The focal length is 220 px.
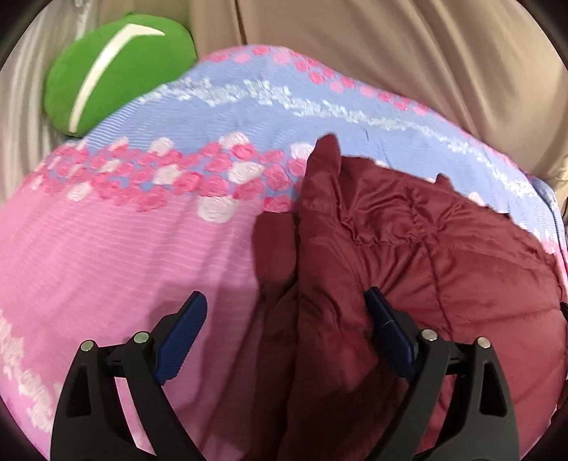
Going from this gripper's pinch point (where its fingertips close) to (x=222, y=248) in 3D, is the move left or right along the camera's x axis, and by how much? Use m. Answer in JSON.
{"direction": "left", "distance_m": 0.044}

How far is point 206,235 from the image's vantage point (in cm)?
16.5

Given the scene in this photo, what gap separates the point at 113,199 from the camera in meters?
0.189

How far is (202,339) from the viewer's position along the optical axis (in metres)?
0.118

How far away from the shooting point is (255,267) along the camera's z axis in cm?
14.9

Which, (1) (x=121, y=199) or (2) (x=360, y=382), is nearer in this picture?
(2) (x=360, y=382)

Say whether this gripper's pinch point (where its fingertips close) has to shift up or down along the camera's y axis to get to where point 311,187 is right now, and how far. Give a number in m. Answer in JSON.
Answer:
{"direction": "up", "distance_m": 0.065}

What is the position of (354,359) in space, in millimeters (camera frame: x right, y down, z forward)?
(33, 57, 81)

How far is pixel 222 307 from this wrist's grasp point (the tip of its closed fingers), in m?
0.040

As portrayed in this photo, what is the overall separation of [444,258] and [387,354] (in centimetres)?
9.9

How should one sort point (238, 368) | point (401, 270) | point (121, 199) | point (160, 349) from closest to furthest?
point (160, 349), point (238, 368), point (401, 270), point (121, 199)

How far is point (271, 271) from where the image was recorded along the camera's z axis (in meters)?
0.132

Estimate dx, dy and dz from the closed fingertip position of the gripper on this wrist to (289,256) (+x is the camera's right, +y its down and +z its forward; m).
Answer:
(0.005, -0.020, 0.002)

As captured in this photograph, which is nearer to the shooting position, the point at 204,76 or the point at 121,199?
the point at 121,199

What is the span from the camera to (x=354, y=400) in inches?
2.68

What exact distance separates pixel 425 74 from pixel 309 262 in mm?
536

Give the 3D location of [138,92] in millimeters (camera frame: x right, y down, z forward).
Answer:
(-296, -292, 307)

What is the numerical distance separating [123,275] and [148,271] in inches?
0.93

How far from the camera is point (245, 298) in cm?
13.8

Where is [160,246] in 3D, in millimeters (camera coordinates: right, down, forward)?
(-97, 11, 156)

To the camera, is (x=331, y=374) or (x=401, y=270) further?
(x=401, y=270)

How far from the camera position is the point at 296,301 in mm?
113

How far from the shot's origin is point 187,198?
194 mm

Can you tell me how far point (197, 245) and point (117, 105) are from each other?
40.9cm

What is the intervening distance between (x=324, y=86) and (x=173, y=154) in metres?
0.327

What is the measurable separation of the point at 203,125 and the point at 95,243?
219 millimetres

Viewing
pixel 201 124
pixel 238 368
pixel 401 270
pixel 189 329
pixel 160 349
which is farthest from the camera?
pixel 201 124
